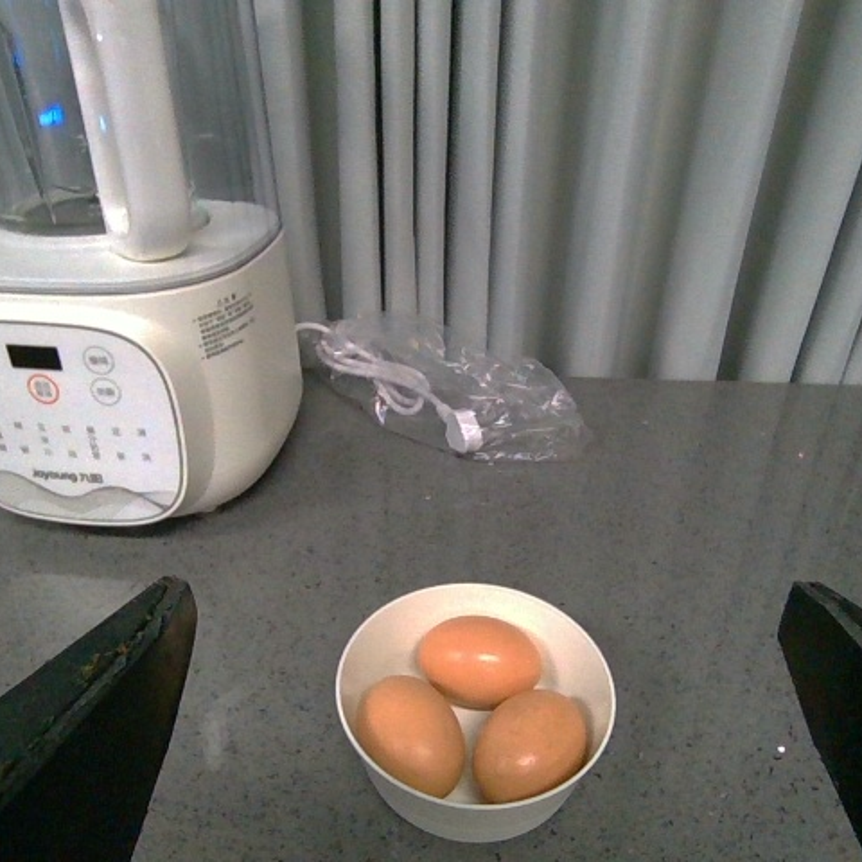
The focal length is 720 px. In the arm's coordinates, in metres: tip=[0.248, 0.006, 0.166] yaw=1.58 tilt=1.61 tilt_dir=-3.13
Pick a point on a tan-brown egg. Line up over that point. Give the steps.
Tan-brown egg: at (480, 659)
Where the gripper would land: below the picture
Gap right in the picture ≈ 0.015 m
Gap up in the picture ≈ 0.160 m
Picture right, in the arm's axes = (cos(yaw), sin(yaw)) = (cos(1.58), sin(1.58)) = (-0.009, 1.000)
Picture up, in the arm's axes = (-sin(yaw), cos(yaw)) = (-1.000, -0.009)
Move = gap right · picture right + gap up · picture up = 0.015 · (-0.009, 1.000) + 0.160 · (-1.000, -0.009) = (-0.160, 0.014) m
Target = tip + move = (0.248, 0.006) + (-0.160, 0.014) = (0.088, 0.020) m
Length of the move = √((-0.160)² + 0.014²) = 0.161 m
Lined up to begin with (within 0.02 m)? 0.161 ≥ 0.02, so no
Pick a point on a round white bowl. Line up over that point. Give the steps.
Round white bowl: at (381, 647)
Where the gripper would land: below the picture
Gap right in the picture ≈ -0.029 m
Gap up in the picture ≈ 0.174 m
Picture right, in the arm's axes = (cos(yaw), sin(yaw)) = (cos(1.58), sin(1.58)) = (-0.009, 1.000)
Picture up, in the arm's axes = (-sin(yaw), cos(yaw)) = (-1.000, -0.009)
Move = gap right · picture right + gap up · picture up = -0.029 · (-0.009, 1.000) + 0.174 · (-1.000, -0.009) = (-0.174, -0.031) m
Target = tip + move = (0.248, 0.006) + (-0.174, -0.031) = (0.074, -0.025) m
Length of the move = √((-0.174)² + (-0.031)²) = 0.177 m
Lined up to begin with (within 0.02 m)? 0.177 ≥ 0.02, so no
